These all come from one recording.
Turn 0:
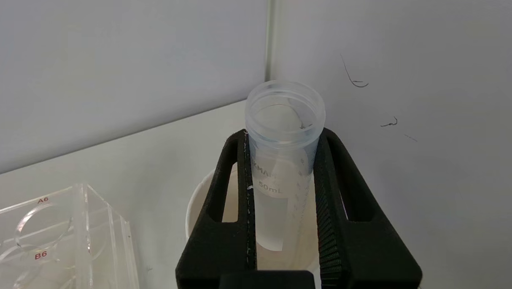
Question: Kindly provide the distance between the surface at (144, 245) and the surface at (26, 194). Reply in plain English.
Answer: It's about 12.8 cm.

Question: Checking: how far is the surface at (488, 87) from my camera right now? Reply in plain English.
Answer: I'd estimate 11.6 cm.

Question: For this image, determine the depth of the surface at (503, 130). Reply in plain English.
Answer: That's 11.6 cm.

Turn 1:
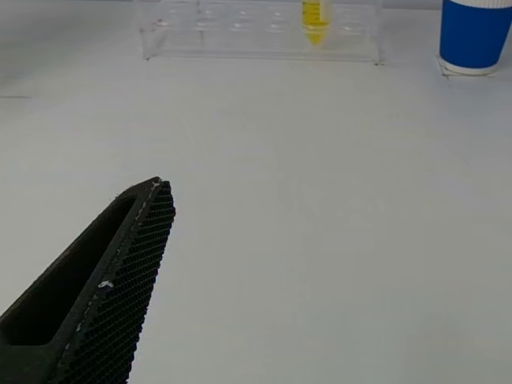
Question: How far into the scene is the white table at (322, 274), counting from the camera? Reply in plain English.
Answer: It's about 28.6 cm away.

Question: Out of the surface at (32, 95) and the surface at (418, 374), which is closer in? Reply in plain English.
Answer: The surface at (418, 374), it seems.

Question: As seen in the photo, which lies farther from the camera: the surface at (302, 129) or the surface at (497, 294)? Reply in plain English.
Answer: The more distant is the surface at (302, 129).

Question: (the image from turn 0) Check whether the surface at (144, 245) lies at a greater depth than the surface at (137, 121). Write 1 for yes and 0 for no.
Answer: 0

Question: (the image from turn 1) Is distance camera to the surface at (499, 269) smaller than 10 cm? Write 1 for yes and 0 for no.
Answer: 0

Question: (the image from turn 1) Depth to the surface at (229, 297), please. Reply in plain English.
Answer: Roughly 27.7 cm.

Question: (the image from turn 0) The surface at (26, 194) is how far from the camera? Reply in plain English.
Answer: Close to 25.4 cm.

